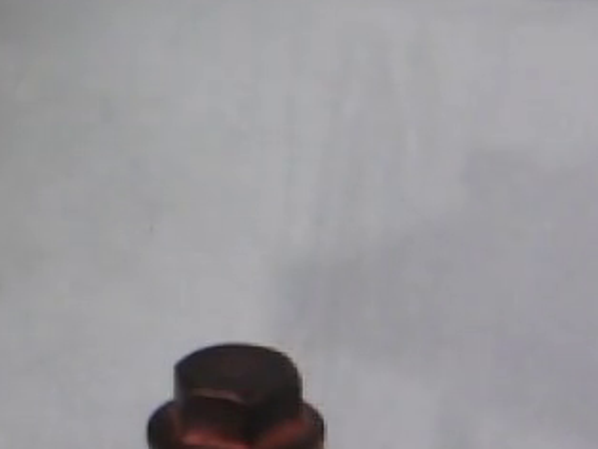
distance camera to pixel <134, 301>	9.3 inches
pixel <269, 128> camera distance	9.5 inches
pixel <141, 6> ↔ pixel <269, 128> distance	1.9 inches
